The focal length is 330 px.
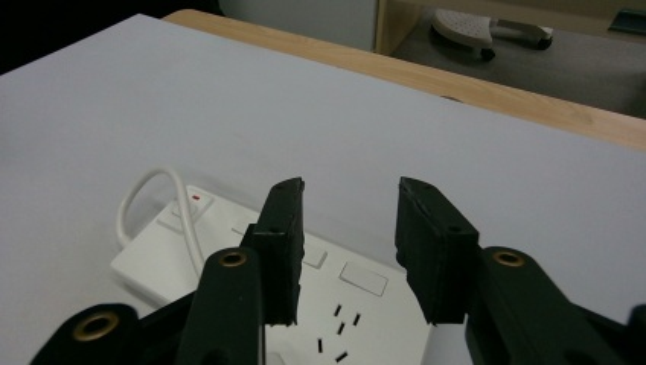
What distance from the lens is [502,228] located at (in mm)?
270

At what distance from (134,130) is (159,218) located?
16.5cm

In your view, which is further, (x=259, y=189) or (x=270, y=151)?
(x=270, y=151)

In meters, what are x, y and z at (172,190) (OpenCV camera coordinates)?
(-0.138, 0.008, 0.305)

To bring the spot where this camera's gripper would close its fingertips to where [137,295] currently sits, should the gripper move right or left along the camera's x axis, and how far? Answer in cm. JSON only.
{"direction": "left", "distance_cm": 14.3}

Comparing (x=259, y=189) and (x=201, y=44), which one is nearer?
(x=259, y=189)

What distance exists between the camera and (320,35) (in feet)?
5.060

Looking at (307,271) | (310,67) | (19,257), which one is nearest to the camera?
(307,271)

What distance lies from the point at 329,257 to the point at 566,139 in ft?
0.946

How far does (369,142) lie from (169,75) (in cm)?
28.9

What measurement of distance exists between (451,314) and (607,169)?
0.337m

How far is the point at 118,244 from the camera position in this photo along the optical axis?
268mm

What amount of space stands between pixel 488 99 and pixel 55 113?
0.531 m

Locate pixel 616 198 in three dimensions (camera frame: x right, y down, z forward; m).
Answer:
(0.257, 0.014, 0.288)

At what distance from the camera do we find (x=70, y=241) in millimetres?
270

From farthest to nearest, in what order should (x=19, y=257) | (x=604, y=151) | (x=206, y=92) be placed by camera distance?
(x=206, y=92) → (x=604, y=151) → (x=19, y=257)

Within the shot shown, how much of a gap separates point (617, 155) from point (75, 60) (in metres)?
0.684

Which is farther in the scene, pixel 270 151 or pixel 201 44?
pixel 201 44

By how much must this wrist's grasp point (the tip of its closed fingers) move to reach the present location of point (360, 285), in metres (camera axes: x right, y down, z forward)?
(0.016, 0.060, 0.102)

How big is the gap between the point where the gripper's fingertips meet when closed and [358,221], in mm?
170

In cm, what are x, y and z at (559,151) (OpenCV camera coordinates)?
(23.7, -3.1, 32.8)

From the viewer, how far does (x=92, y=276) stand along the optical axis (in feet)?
0.818

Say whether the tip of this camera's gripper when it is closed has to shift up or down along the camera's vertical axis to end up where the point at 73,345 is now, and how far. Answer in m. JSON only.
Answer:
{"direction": "down", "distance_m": 0.019}

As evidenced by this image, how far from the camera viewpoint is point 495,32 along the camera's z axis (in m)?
1.792

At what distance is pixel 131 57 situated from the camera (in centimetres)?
47.7

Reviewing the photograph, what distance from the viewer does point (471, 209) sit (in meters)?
0.284

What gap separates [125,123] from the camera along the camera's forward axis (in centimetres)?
37.3
